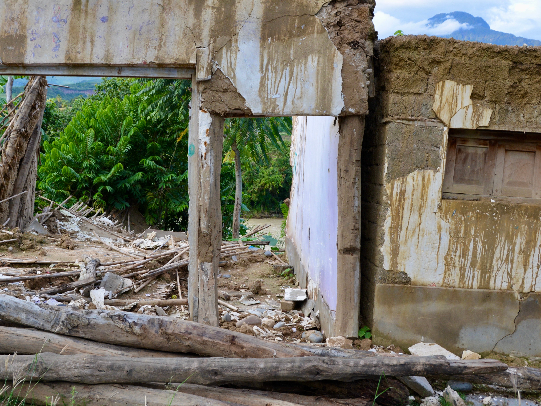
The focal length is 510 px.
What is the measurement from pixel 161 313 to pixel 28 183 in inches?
225

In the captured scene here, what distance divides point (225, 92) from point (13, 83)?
14.0 metres

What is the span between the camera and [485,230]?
5.33 metres

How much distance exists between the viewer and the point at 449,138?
5426mm

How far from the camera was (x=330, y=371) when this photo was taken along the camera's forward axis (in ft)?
11.5

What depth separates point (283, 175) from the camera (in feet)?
106

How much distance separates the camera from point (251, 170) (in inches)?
728

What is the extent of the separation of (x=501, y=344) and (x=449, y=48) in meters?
3.04

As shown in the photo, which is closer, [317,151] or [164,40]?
[164,40]

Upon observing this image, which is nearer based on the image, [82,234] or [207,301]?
[207,301]

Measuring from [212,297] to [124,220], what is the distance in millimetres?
9867

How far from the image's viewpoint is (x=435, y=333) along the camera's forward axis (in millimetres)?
5343

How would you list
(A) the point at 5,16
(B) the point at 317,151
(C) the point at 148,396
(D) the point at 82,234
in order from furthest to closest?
(D) the point at 82,234 → (B) the point at 317,151 → (A) the point at 5,16 → (C) the point at 148,396

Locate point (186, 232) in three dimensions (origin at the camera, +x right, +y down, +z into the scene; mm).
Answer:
(-2359, 831, 14108)

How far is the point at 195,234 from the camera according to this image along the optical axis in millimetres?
5240

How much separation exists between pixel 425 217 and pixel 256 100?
6.81 ft

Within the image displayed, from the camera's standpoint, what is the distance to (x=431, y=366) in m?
3.77

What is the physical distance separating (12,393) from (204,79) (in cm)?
334

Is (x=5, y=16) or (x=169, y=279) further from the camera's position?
(x=169, y=279)

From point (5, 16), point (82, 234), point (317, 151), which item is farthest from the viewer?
point (82, 234)

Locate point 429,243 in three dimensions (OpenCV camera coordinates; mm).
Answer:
(1593, 409, 5308)

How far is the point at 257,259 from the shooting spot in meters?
10.8

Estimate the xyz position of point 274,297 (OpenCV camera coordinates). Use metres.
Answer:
(0.06, 1.48, 7.95)
